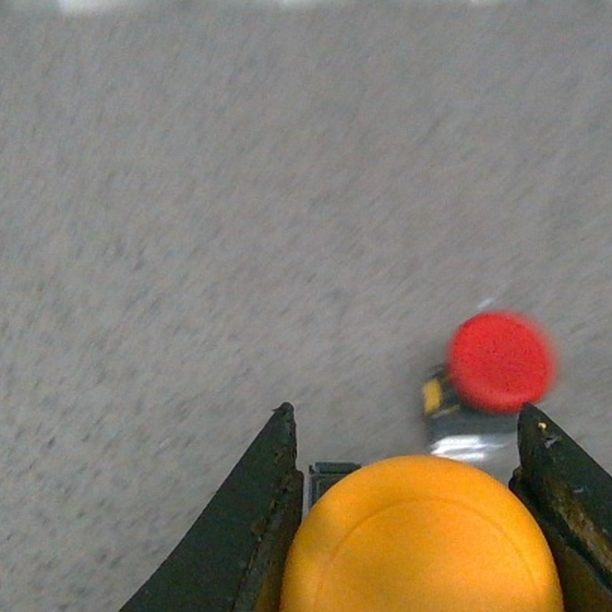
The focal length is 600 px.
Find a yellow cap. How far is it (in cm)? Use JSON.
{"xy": [420, 549], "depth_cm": 7.5}
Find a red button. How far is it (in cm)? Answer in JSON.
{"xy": [498, 366], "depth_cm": 20.9}
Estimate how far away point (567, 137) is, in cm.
37.0
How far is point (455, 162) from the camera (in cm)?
35.6
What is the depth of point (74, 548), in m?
0.240
